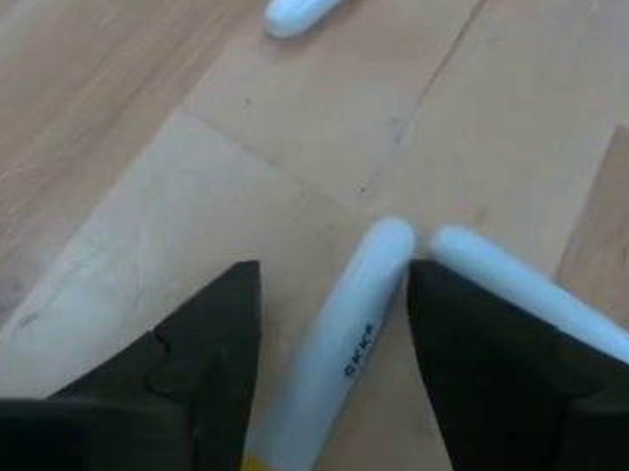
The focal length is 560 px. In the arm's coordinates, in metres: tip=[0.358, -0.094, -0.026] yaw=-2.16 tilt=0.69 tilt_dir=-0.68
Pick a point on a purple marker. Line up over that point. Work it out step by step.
Purple marker: pixel (542, 305)
Going straight down, the gripper lands at: (338, 289)
Offset right in the image ≈ 0.028 m
Offset up in the image ≈ -0.006 m
Image right, in the arm's axes = (cos(yaw), sin(yaw)) = (cos(-2.16), sin(-2.16)) = (-0.556, -0.831)
Image up, in the arm's axes = (-sin(yaw), cos(yaw)) = (0.831, -0.556)
Move = offset right × image right + offset up × image up = 0.028 × (-0.556, -0.831) + (-0.006) × (0.831, -0.556) = (-0.021, -0.020) m
Goal = tip + move = (0.358, -0.094) + (-0.021, -0.020) = (0.337, -0.114) m
Distance to move = √((-0.021)² + (-0.020)²) = 0.029 m
Lined up already (within 0.02 m)? 0.029 ≥ 0.02, so no
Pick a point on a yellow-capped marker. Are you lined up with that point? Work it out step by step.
Yellow-capped marker: pixel (339, 346)
Going straight down, the gripper lands at: (338, 289)
Offset right in the image ≈ -0.003 m
Offset up in the image ≈ -0.012 m
Image right, in the arm's axes = (cos(yaw), sin(yaw)) = (cos(-2.16), sin(-2.16)) = (-0.556, -0.831)
Image up, in the arm's axes = (-sin(yaw), cos(yaw)) = (0.831, -0.556)
Move = offset right × image right + offset up × image up = -0.003 × (-0.556, -0.831) + (-0.012) × (0.831, -0.556) = (-0.008, 0.009) m
Goal = tip + move = (0.358, -0.094) + (-0.008, 0.009) = (0.350, -0.085) m
Distance to move = √((-0.008)² + 0.009²) = 0.012 m
Lined up (within 0.02 m)? 0.012 < 0.02, so yes
